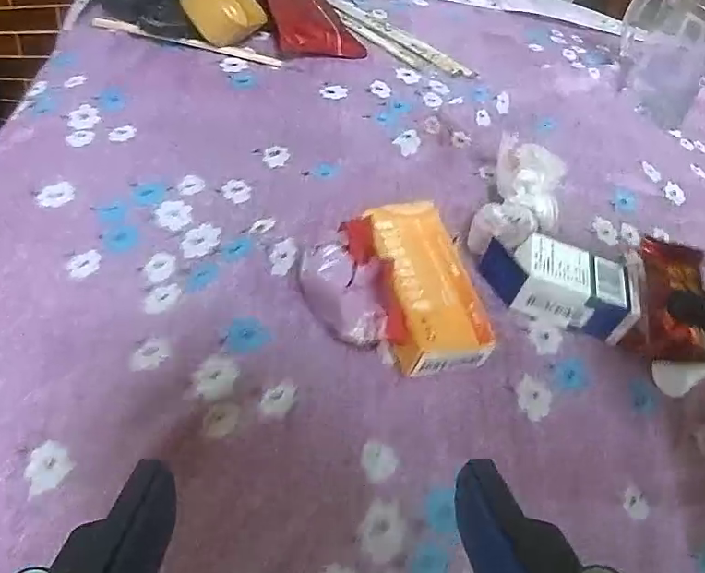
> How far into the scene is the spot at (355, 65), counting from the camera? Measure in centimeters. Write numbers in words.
forty-eight centimetres
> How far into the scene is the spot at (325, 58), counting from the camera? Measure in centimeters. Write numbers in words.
forty-eight centimetres
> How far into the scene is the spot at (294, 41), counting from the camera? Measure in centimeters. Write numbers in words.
forty-six centimetres
